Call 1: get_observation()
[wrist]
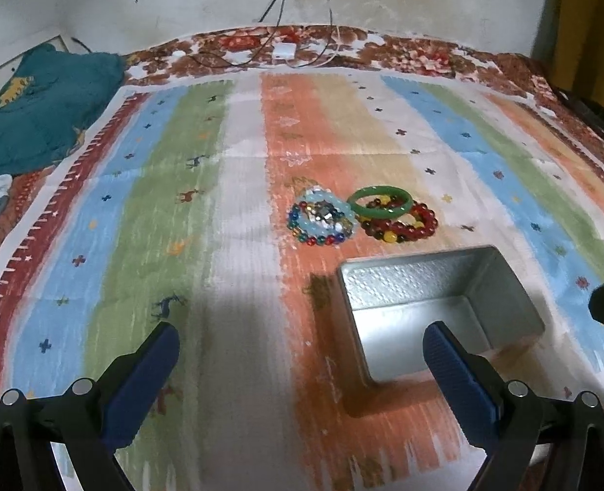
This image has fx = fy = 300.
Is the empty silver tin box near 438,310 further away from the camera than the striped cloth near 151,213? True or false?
false
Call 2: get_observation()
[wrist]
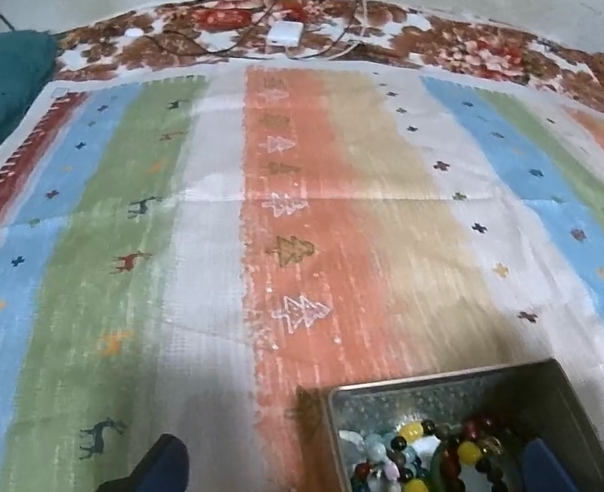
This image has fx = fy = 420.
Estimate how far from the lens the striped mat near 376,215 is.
16 in
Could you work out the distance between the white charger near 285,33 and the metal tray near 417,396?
34 in
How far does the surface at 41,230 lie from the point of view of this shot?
15 in
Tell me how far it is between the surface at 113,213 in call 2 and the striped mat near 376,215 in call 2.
10 in
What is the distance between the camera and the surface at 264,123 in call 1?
19 in
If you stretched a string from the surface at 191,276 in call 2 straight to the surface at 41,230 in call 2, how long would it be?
8 in
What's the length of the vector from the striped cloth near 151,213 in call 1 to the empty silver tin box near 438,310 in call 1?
13 in
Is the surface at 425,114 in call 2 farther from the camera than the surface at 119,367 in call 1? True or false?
true
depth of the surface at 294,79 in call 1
25 in
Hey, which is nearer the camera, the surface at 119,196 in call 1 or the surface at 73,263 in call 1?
the surface at 73,263 in call 1
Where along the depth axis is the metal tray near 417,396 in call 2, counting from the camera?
8 in
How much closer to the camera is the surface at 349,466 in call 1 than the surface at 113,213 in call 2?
9 in
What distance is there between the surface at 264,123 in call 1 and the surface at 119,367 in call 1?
19 in
